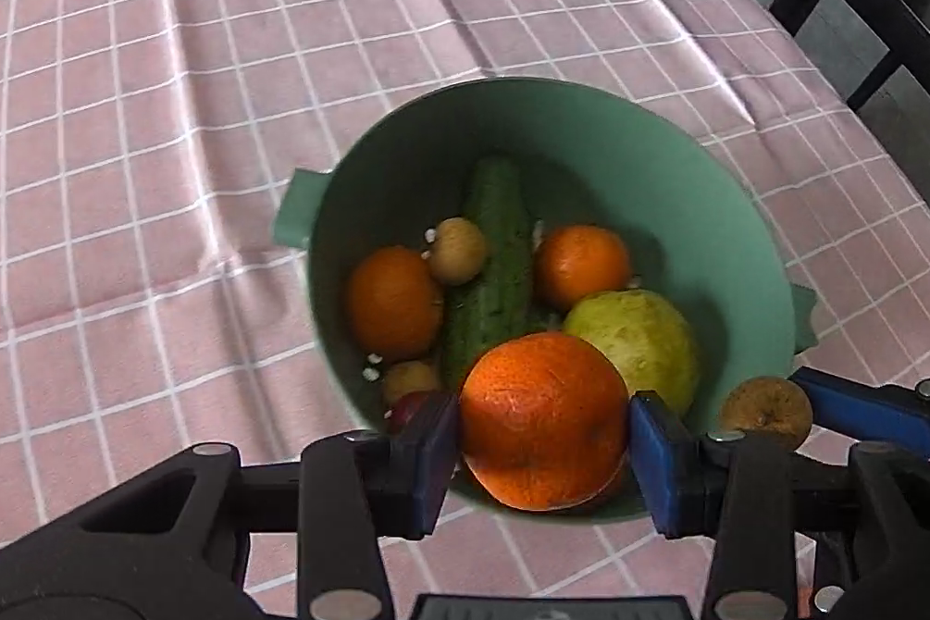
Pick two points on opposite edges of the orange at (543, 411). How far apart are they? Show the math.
Physical span: about 3.9 cm
Edges: (543, 332), (543, 510)
Apparent span = 510 - 332 = 178 px
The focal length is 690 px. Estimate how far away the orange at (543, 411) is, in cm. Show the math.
Depth = focal length * physical span / apparent span = 690 * 3.9 / 178 = 15.1 cm
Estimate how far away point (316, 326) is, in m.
0.221
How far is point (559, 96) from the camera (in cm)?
31.4
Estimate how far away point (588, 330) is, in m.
0.282
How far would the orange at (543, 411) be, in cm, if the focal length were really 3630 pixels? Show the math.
Depth = focal length * physical span / apparent span = 3630 * 3.9 / 178 = 79.5 cm
